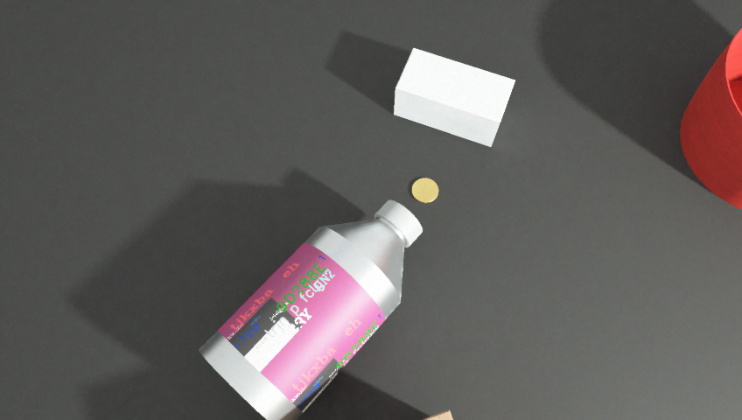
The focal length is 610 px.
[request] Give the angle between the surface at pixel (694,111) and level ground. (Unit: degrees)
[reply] 84
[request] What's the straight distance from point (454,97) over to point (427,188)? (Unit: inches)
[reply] 2.6
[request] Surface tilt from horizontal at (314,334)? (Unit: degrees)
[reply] 27
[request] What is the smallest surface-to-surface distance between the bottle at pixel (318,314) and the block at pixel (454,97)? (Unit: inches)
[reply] 3.3
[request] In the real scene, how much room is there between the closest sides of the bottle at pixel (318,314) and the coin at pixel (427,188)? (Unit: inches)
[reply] 1.3
